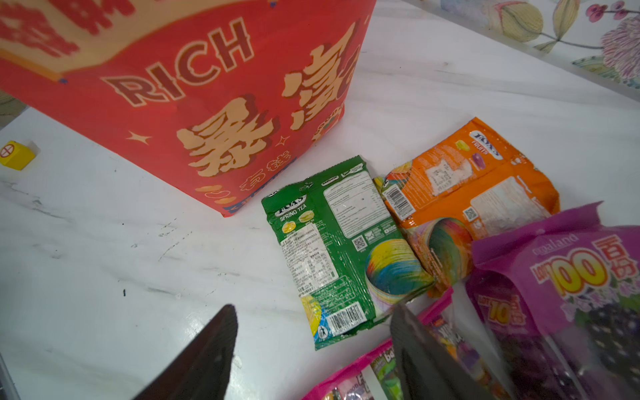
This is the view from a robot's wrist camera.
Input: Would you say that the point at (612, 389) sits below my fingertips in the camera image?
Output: Yes
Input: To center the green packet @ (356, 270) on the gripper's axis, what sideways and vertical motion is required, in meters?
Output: 0.043 meters to the right and 0.078 meters down
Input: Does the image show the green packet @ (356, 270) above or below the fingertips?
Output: Above
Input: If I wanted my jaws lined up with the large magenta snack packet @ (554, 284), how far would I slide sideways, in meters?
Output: 0.195 meters to the right
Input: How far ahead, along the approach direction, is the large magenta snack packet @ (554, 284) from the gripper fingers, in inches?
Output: Around 2.8 inches
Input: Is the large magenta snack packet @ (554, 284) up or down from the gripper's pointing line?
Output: Down
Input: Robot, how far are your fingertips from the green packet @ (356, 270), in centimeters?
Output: Around 13.8 centimeters
